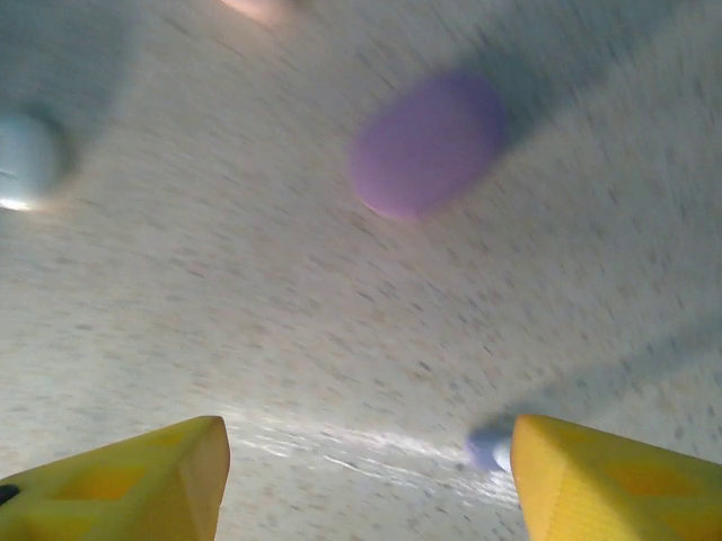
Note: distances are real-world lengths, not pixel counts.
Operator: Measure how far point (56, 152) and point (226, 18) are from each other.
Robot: 11.3cm
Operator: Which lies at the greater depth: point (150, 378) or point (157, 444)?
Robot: Point (150, 378)
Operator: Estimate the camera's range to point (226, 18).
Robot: 20.1cm
